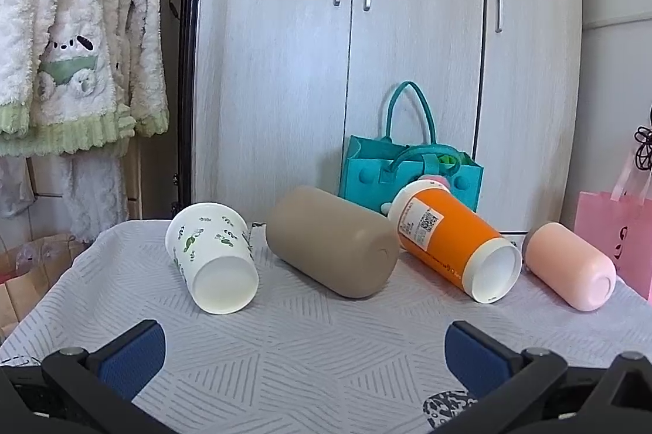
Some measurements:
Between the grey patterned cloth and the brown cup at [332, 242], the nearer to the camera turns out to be the grey patterned cloth.
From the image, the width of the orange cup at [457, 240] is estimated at 6.6 centimeters.
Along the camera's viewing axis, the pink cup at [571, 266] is 34.7 centimeters out.
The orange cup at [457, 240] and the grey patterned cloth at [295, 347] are 17.4 centimeters apart.
